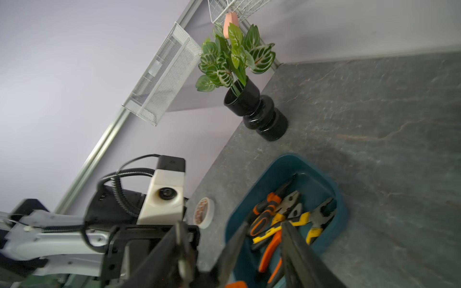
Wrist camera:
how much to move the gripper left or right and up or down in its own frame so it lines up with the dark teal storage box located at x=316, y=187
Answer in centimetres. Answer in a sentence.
Move 16.8 cm to the right and 13.7 cm down.
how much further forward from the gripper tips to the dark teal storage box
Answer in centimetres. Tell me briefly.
19.0 cm forward.
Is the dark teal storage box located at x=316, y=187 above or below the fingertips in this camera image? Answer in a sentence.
The dark teal storage box located at x=316, y=187 appears above the fingertips in the camera image.
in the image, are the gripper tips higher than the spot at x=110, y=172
No.
